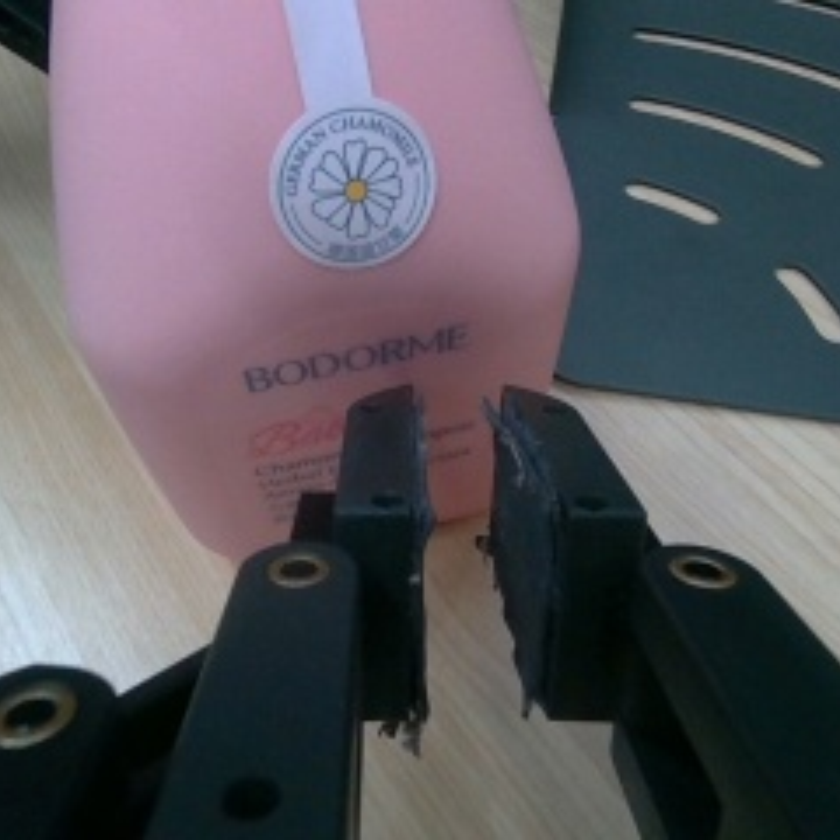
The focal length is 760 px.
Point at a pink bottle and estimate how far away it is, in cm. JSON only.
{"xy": [316, 218], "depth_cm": 8.1}
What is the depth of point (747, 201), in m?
0.200
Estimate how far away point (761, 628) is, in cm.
6.3
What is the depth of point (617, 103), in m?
0.228
